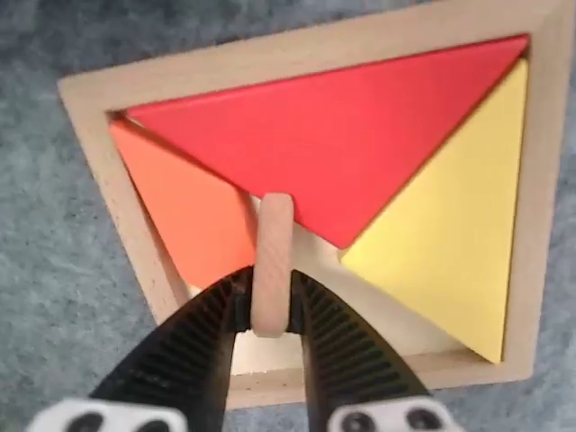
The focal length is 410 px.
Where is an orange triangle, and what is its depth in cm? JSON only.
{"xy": [184, 217], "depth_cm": 11.7}
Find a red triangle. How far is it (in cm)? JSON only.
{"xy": [333, 145], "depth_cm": 10.8}
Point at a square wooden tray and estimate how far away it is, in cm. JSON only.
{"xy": [306, 47], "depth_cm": 9.7}
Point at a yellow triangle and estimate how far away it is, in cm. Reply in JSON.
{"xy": [459, 244], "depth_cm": 12.1}
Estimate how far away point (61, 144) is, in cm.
11.7
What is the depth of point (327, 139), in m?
0.108
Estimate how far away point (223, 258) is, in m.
0.125
